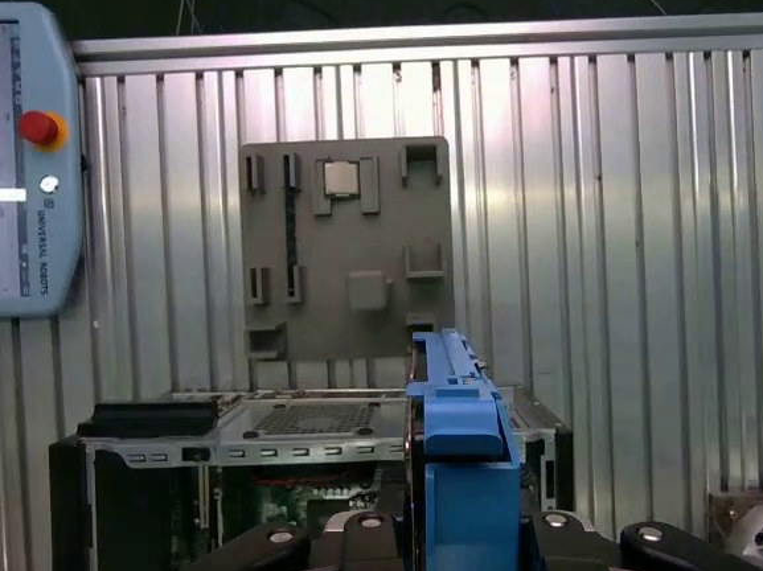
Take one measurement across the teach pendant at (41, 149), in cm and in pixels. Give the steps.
Actual span ≈ 29.3 cm
Edges: (41, 5), (41, 315)
Span in pixels = 315 - 5 = 310 px
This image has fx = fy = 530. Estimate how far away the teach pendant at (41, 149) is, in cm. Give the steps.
Depth = focal length × actual span / span in pixels = 530 × 29.3 / 310 = 50.1 cm
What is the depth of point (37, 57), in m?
0.492
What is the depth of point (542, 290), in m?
0.535
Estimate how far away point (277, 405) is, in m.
0.458
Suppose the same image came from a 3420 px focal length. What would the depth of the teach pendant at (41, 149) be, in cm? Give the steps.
Depth = focal length × actual span / span in pixels = 3420 × 29.3 / 310 = 323.2 cm
